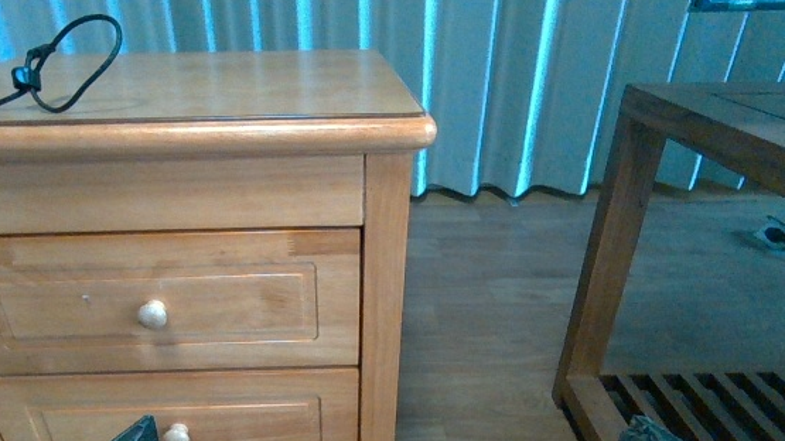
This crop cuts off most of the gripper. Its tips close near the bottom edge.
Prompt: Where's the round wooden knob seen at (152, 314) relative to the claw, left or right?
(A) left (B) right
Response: (A)

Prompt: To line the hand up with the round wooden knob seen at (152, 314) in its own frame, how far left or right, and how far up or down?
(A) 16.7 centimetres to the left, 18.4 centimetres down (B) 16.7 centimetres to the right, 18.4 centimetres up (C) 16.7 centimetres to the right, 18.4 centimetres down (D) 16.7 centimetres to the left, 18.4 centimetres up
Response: (A)

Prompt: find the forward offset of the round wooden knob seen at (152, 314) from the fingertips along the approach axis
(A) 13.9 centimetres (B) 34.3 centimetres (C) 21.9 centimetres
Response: (B)

